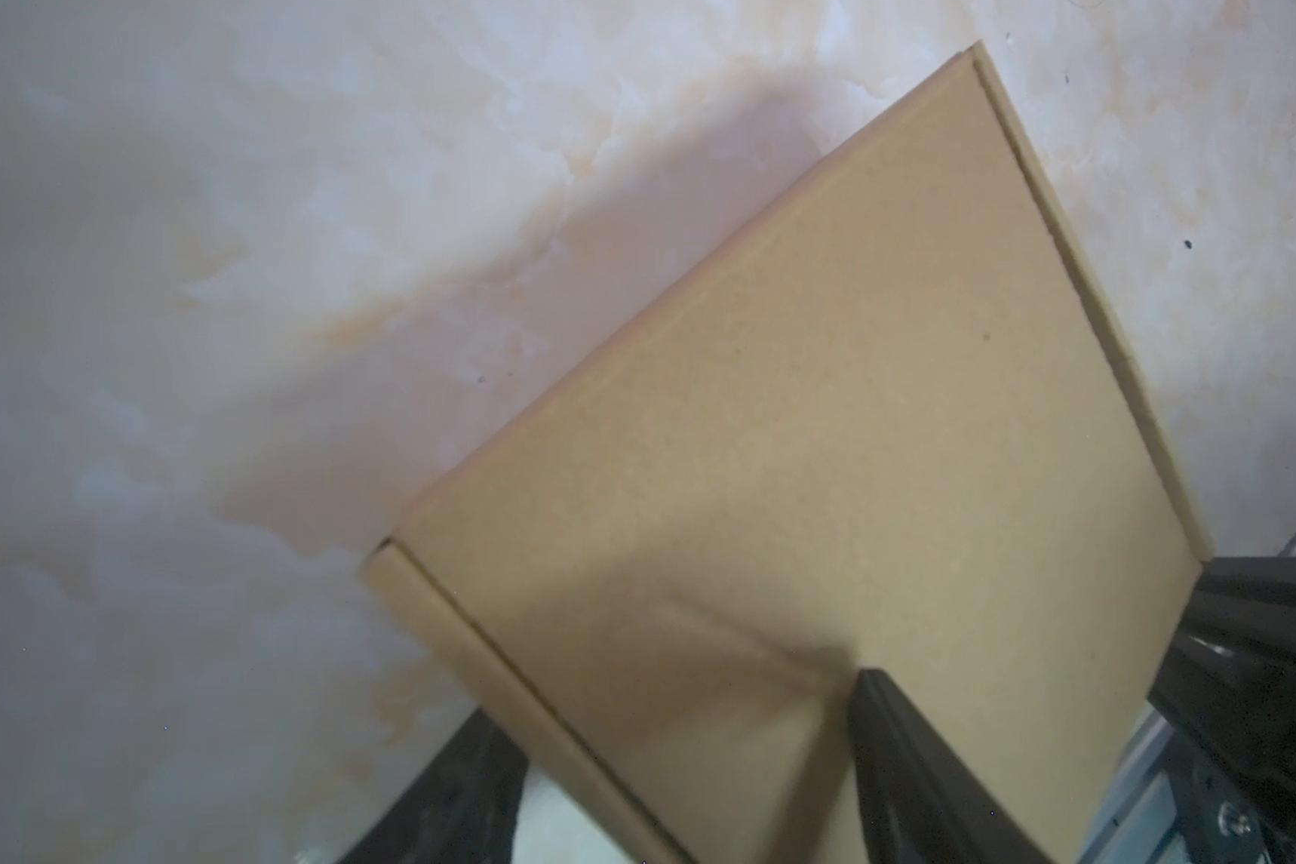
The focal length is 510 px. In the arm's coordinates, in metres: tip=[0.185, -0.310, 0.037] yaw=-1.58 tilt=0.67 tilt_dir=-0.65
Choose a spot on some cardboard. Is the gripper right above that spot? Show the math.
Cardboard: at (840, 472)
Spot straight below the gripper: (692, 696)
Offset right in the image ≈ 0.023 m
Offset up in the image ≈ 0.039 m
Image right, in the arm's axes = (cos(yaw), sin(yaw)) = (cos(-1.58), sin(-1.58)) = (-0.009, -1.000)
Image up, in the arm's axes = (-sin(yaw), cos(yaw)) = (1.000, -0.009)
Move = offset right × image right + offset up × image up = 0.023 × (-0.009, -1.000) + 0.039 × (1.000, -0.009) = (0.039, -0.023) m
Goal = tip + move = (0.185, -0.310) + (0.039, -0.023) = (0.224, -0.333) m
Length of the move = √(0.039² + (-0.023)²) = 0.045 m
Lined up (within 0.02 m)? 0.045 ≥ 0.02, so no
